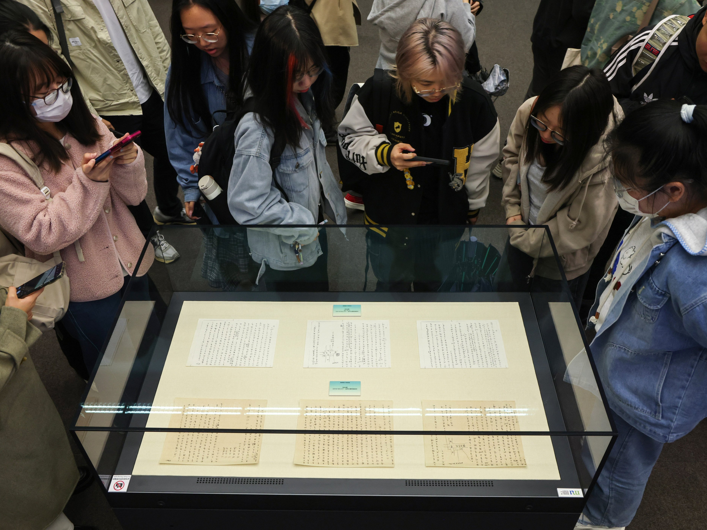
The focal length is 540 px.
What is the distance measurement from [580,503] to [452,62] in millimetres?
1472

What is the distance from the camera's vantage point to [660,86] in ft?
7.03

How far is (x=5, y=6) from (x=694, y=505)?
3.44 meters

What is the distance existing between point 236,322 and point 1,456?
0.80 m

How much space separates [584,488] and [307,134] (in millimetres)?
1461

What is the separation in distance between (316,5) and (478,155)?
1.82 m

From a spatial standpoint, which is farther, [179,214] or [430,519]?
[179,214]

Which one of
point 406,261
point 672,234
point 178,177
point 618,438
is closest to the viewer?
point 672,234

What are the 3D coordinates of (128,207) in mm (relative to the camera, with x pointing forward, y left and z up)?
(2693, 1125, 290)

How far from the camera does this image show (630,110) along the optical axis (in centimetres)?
207

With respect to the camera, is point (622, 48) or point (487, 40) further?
point (487, 40)

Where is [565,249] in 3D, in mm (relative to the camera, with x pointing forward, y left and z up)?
(2019, -799, 58)

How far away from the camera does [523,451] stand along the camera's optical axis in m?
1.45

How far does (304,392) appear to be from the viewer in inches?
61.7

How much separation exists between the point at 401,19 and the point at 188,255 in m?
1.74

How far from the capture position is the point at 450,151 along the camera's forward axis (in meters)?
2.13

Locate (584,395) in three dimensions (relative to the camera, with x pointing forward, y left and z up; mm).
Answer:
(1458, -630, -355)

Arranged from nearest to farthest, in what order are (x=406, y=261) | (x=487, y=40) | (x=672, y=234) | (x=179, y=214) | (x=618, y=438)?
(x=672, y=234)
(x=618, y=438)
(x=406, y=261)
(x=179, y=214)
(x=487, y=40)

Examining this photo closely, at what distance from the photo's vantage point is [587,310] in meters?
2.77

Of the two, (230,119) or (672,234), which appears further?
(230,119)

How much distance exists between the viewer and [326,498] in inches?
57.5

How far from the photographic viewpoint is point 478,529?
1.56 meters

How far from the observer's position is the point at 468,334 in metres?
1.77
